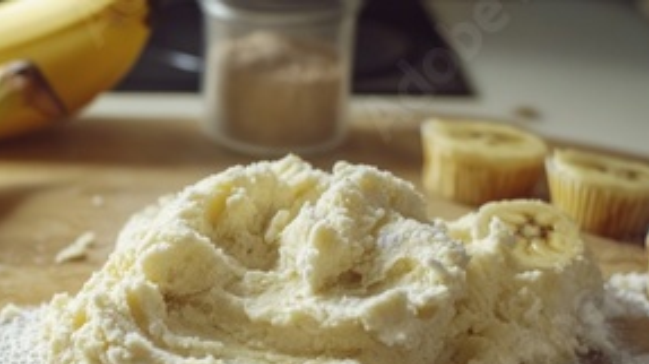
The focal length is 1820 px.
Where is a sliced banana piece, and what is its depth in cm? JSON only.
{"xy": [480, 161], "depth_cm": 54.2}
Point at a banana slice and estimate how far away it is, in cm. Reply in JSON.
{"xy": [530, 234], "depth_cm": 48.6}
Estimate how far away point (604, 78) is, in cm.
69.7
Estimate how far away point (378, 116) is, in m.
0.627
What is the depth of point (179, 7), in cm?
73.7
